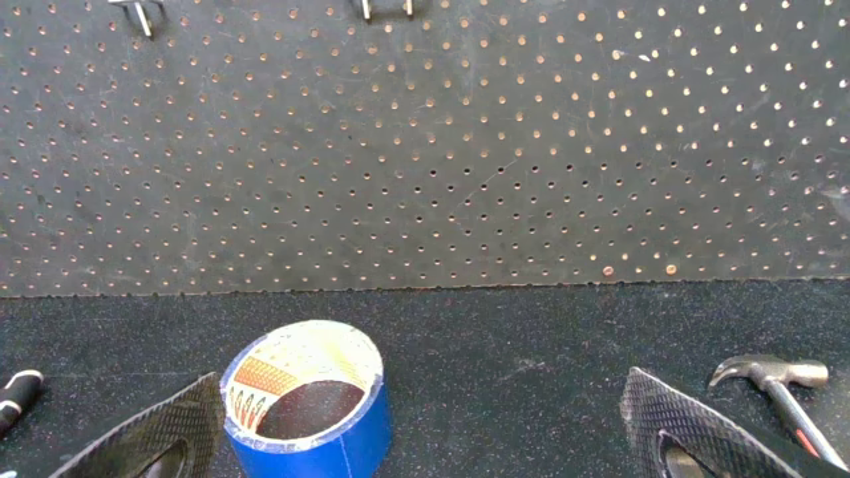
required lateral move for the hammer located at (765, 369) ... right
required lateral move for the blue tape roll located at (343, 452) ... left
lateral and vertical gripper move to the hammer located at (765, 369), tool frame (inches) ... right 8.1, then down 4.7
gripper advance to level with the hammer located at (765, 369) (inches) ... 5.0
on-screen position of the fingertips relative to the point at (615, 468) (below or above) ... above
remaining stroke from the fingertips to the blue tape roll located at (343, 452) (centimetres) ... 6.7
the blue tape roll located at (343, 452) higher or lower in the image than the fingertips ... lower
